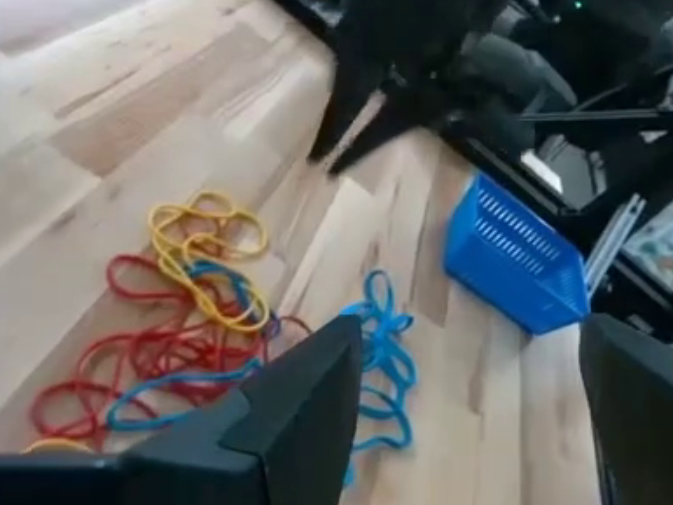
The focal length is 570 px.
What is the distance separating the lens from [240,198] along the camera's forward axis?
16.92 inches

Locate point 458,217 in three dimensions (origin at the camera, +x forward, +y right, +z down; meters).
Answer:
(0.555, 0.123, -0.035)

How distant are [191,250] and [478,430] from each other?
0.24m

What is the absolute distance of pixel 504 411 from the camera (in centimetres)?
45.1

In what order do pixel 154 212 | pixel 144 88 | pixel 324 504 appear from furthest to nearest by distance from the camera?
1. pixel 144 88
2. pixel 154 212
3. pixel 324 504

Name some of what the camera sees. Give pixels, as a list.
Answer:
- blue basket (520, 257)

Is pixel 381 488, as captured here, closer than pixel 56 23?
Yes

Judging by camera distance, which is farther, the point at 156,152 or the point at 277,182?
the point at 277,182

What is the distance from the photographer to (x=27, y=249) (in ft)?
1.04

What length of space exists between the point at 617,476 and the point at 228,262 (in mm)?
323

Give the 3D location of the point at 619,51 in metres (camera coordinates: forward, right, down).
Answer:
(1.804, 0.968, -0.693)

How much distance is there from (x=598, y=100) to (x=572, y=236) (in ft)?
4.77

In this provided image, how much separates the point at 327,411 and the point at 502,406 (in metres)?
0.41

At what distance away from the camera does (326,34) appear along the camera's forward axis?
0.67 meters

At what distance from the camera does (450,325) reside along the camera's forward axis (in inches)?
18.83

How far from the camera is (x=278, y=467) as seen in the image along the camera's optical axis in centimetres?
6.4

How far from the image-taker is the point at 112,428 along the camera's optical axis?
285mm

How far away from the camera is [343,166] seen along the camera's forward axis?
1.163ft
